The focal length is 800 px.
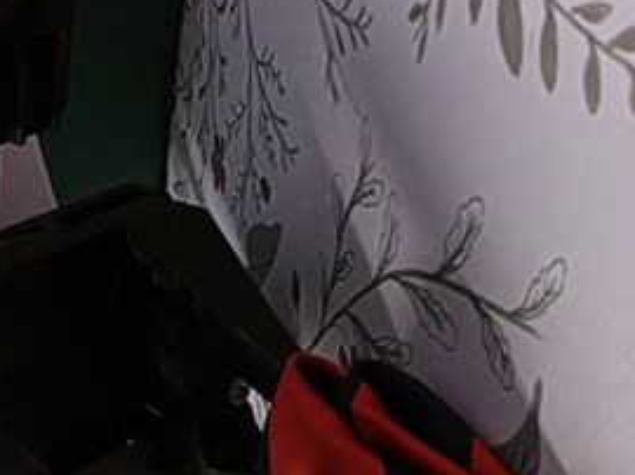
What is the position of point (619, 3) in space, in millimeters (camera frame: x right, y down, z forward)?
(32, -25, 79)

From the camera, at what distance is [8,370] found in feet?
0.495

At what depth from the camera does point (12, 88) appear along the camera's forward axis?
0.440 ft

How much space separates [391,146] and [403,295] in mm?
24

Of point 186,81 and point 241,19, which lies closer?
point 241,19

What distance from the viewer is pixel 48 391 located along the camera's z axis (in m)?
0.161

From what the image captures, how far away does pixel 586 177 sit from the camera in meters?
0.086

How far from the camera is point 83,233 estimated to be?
16.0 centimetres

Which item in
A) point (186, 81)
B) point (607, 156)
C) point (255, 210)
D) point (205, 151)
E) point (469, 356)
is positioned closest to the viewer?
point (607, 156)

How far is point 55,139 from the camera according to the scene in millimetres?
298

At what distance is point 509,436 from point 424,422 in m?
0.013

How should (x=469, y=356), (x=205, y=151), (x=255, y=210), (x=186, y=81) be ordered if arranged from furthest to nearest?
1. (x=186, y=81)
2. (x=205, y=151)
3. (x=255, y=210)
4. (x=469, y=356)

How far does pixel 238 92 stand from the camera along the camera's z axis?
22.1 centimetres

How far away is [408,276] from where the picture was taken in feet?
0.420

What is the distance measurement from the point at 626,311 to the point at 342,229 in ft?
0.258

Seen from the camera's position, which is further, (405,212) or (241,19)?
(241,19)

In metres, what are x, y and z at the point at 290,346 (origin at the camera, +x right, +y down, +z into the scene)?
(-0.005, 0.019, 0.142)

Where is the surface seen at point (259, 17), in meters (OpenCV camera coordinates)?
(-0.016, -0.056, 0.201)

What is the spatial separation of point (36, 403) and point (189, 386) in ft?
0.108

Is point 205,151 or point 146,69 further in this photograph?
point 146,69

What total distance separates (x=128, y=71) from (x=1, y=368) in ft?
0.571

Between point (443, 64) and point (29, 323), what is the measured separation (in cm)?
9.3

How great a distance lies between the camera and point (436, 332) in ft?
0.395
